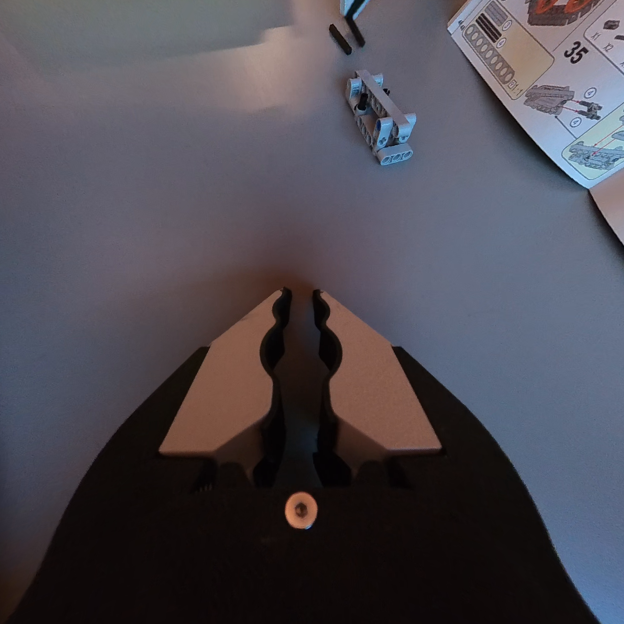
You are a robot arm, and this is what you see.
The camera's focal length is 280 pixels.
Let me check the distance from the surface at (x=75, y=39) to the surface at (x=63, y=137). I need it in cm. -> 9.3 cm
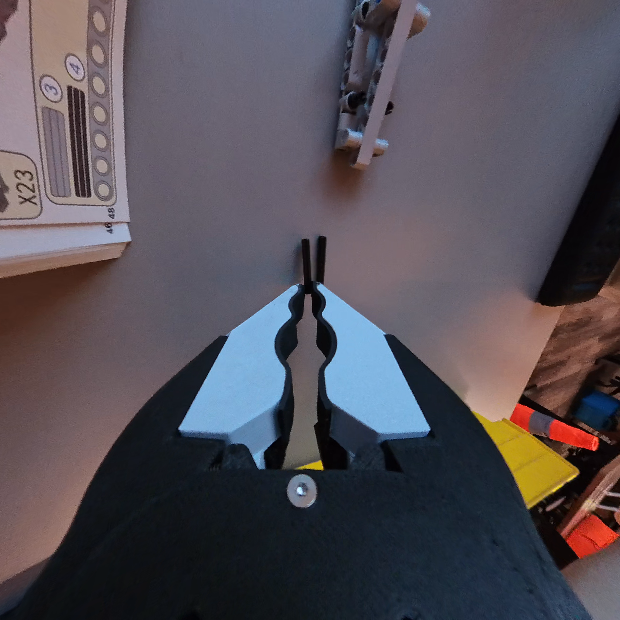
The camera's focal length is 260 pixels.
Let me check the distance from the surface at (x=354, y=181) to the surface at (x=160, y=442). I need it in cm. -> 14.9 cm
